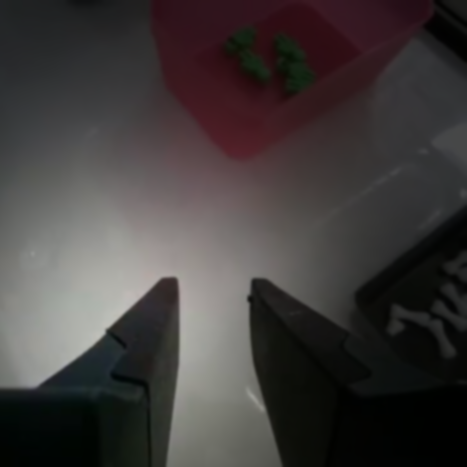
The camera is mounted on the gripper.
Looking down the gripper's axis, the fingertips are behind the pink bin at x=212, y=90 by 21 cm.
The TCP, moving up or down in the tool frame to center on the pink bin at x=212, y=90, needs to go 5 cm up.
